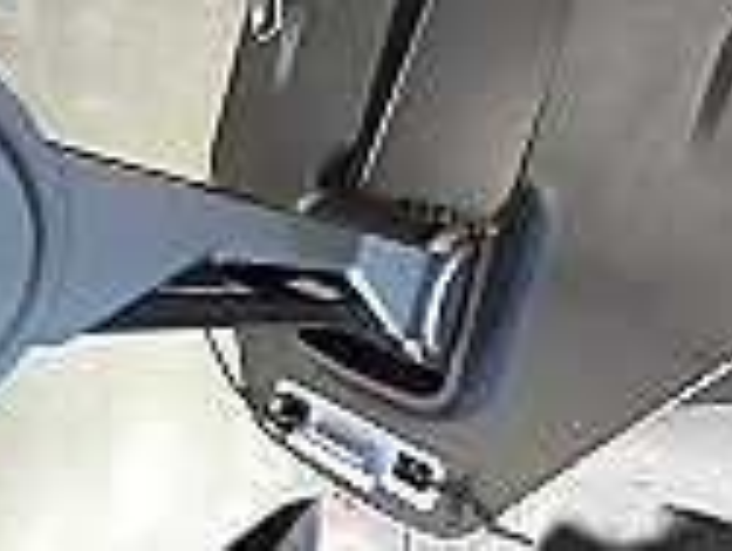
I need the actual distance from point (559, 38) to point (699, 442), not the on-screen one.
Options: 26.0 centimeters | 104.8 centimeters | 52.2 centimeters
52.2 centimeters
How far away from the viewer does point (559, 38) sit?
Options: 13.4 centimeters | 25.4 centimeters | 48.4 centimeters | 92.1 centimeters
48.4 centimeters
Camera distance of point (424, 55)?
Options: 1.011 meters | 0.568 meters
0.568 meters
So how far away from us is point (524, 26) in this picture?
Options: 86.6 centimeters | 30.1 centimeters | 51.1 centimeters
51.1 centimeters
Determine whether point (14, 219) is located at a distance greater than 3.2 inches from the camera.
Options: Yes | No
Yes
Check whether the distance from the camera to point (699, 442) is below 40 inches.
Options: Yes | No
Yes
